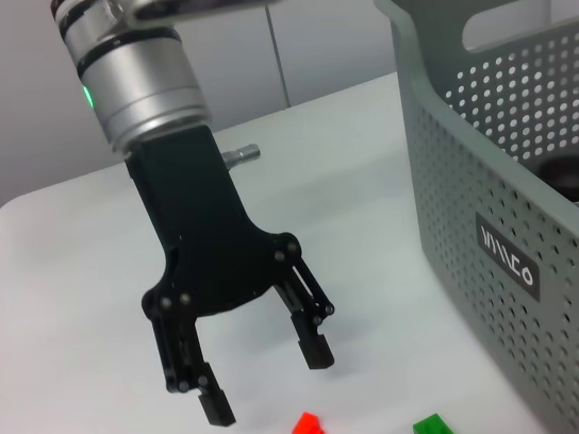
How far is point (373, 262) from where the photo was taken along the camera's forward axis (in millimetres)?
487

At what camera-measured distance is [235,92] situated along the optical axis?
768mm

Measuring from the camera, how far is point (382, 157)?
0.607m

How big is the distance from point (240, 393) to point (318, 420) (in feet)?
0.192

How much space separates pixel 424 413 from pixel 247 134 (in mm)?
413

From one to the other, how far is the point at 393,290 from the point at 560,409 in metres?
0.161

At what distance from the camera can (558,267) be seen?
10.64 inches

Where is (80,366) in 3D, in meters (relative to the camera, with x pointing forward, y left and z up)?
(0.463, 0.150, -0.107)

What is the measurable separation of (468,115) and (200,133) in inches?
8.65

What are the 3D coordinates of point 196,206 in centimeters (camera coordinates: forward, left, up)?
(33.1, 4.8, 0.5)

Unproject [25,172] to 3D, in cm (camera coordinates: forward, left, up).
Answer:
(76.8, 31.2, 5.2)

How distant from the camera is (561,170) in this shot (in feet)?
1.621

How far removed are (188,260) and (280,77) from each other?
0.481 m

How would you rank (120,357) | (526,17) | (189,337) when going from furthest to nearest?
1. (526,17)
2. (120,357)
3. (189,337)

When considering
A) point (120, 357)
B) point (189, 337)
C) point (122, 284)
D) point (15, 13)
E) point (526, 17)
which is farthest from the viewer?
point (526, 17)

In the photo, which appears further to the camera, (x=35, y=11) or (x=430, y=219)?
(x=35, y=11)

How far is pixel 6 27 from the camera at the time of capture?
0.679 m

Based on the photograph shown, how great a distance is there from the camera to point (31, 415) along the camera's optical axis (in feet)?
1.425

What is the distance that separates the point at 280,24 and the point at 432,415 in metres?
0.511

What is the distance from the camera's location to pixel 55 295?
0.539 meters

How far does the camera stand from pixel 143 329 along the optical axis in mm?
481

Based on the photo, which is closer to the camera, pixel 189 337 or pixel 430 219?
pixel 189 337
